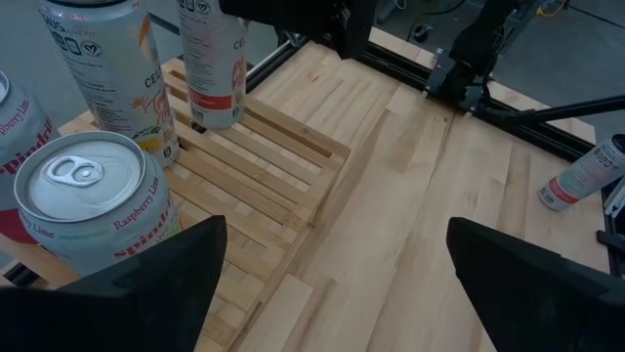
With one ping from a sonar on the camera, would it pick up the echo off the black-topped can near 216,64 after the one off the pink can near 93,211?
yes
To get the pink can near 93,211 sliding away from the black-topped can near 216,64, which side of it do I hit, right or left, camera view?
right
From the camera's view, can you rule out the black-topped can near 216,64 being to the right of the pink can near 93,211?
no
